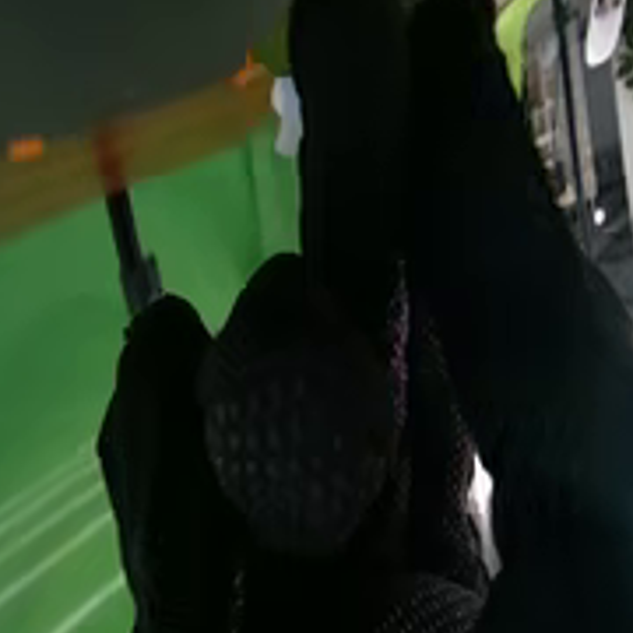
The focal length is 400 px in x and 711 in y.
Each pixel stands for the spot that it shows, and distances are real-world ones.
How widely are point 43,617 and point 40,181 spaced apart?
1059 millimetres

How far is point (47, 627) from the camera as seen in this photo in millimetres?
1033

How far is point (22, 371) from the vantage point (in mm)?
1022

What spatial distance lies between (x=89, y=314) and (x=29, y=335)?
0.146m

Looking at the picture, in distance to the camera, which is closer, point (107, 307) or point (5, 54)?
point (5, 54)

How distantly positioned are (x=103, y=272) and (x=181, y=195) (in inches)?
10.39

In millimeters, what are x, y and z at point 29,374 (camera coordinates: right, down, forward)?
(-765, 87, 1029)

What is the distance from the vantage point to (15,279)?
3.363ft

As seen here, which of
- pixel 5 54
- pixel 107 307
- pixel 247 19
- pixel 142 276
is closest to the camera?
pixel 5 54

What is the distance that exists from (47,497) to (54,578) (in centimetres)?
12.7

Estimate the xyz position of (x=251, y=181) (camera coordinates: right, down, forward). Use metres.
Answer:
(-0.229, -0.266, 1.396)

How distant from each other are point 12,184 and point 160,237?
98.8 centimetres

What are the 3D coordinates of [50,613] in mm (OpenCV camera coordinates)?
(-722, 455, 1036)

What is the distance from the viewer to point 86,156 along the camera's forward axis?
287 mm

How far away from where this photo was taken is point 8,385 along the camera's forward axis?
100.7 centimetres

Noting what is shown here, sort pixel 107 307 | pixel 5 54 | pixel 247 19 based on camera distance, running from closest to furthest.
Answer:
pixel 5 54
pixel 247 19
pixel 107 307

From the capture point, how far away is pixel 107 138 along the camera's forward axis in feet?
0.927

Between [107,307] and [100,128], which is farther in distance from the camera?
[107,307]

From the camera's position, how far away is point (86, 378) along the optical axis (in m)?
1.091

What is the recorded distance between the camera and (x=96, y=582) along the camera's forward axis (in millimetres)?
1091

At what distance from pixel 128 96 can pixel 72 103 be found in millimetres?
34

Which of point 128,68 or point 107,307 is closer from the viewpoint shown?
point 128,68

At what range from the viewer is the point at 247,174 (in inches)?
54.60
